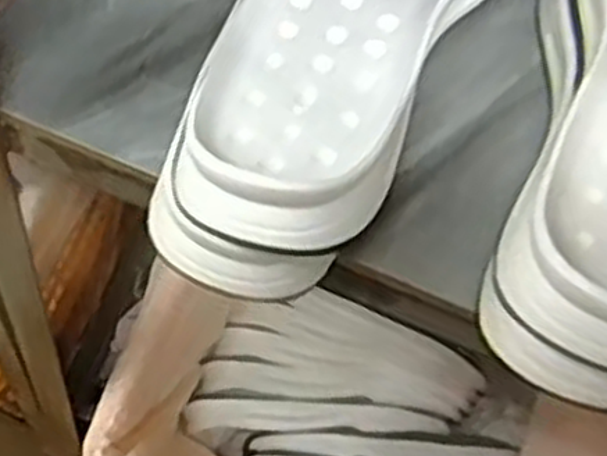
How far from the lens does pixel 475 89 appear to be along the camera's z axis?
1.681 feet

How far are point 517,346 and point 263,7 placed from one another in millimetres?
188

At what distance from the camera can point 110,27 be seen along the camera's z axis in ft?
1.650

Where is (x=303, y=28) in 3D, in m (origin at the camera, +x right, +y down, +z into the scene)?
(-0.001, -0.090, 0.456)

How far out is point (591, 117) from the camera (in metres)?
0.448

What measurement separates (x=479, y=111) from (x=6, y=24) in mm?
244

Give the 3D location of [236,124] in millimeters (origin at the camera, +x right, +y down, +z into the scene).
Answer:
(-29, -44, 421)

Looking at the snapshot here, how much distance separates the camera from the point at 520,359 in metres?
0.428

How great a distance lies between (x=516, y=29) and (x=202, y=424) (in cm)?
73.4

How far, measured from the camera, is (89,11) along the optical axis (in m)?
0.506

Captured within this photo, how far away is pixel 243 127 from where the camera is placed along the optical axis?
42.1 cm

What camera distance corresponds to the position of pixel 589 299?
15.10 inches

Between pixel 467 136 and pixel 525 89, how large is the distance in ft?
0.153

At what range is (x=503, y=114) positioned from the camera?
515 mm

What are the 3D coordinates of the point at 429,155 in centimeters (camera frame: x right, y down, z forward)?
(5.8, -3.4, 48.4)

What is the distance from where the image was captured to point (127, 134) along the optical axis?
0.476 m
